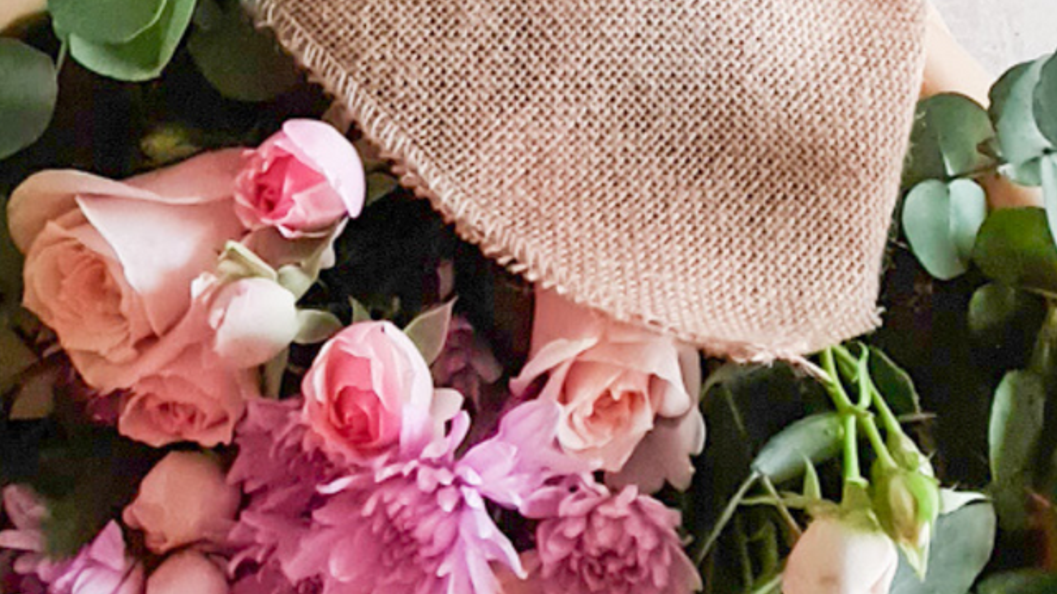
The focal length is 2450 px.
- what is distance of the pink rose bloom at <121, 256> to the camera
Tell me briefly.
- 616 mm or so.
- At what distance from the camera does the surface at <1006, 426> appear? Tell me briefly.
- It's 675 mm away.
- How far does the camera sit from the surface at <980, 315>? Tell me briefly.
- The camera is 687 mm from the surface at <980, 315>.
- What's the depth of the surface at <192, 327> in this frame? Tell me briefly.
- It's about 620 mm away.
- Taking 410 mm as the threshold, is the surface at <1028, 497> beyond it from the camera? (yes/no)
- Yes.
